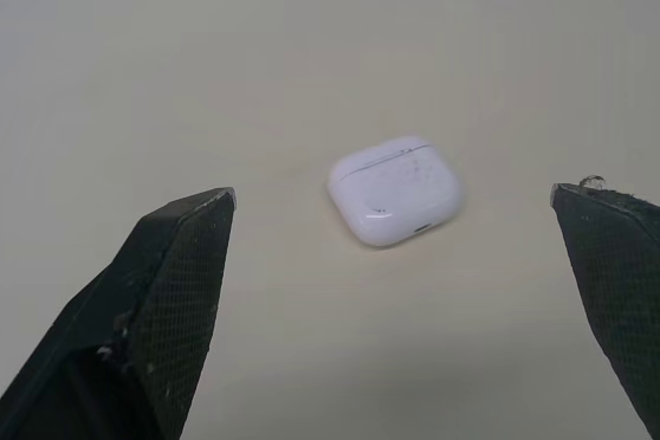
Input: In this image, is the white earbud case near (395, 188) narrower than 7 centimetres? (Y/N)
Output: Y
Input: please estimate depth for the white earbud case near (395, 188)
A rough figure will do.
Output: approx. 8 inches
